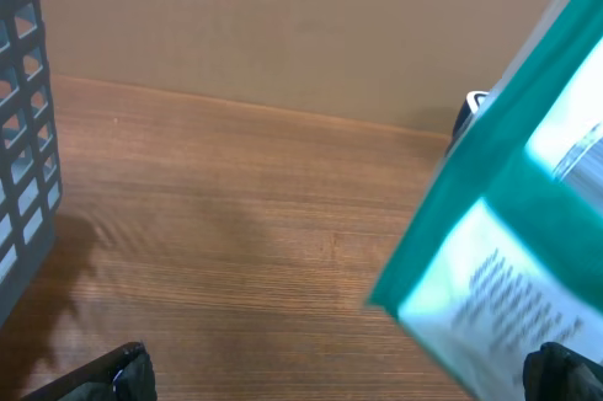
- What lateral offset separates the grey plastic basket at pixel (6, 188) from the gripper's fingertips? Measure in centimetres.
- 19.6 cm left
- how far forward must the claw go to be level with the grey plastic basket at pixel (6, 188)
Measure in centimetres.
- 14.3 cm
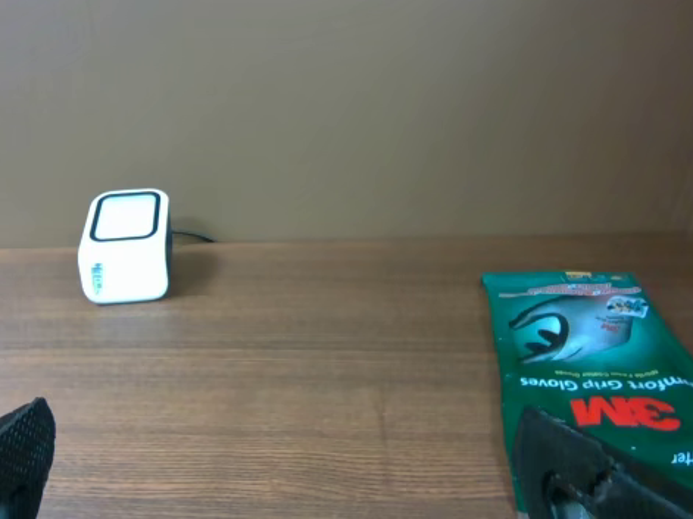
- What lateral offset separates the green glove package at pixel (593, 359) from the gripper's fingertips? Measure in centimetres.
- 24.3 cm right
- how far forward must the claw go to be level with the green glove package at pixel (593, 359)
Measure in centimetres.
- 23.4 cm
